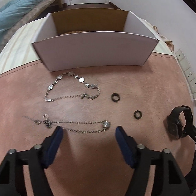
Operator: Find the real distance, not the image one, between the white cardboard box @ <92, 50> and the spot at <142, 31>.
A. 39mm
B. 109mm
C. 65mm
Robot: B
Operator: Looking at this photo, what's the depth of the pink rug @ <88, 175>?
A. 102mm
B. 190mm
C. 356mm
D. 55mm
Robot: A
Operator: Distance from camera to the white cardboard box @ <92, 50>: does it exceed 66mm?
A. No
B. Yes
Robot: B
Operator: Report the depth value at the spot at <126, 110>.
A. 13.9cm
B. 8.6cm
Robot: A
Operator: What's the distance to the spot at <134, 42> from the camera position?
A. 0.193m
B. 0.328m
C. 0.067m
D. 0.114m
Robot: D
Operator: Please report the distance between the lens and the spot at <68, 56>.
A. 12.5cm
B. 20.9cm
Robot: A
